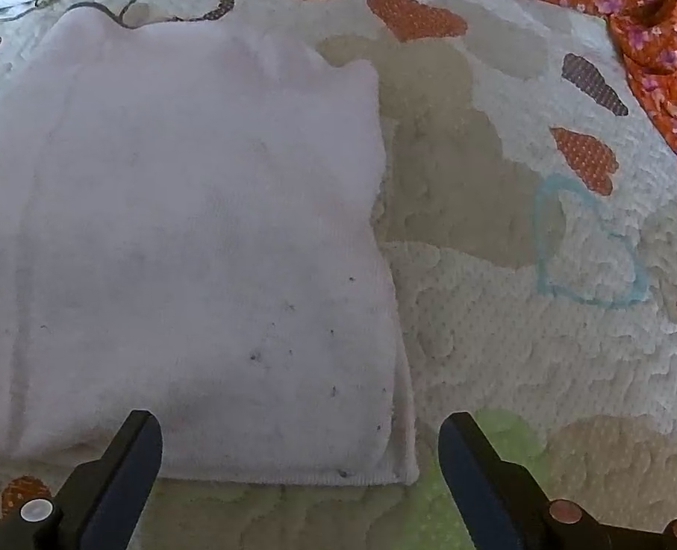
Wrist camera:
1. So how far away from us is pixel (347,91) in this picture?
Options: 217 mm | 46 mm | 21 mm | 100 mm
217 mm
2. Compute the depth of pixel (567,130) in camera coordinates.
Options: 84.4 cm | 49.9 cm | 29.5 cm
29.5 cm
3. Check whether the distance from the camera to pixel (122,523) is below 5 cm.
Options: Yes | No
No
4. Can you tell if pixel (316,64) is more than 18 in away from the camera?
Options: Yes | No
No
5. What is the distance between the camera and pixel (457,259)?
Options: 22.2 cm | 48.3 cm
22.2 cm
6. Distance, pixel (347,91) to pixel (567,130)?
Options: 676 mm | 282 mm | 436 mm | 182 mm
182 mm
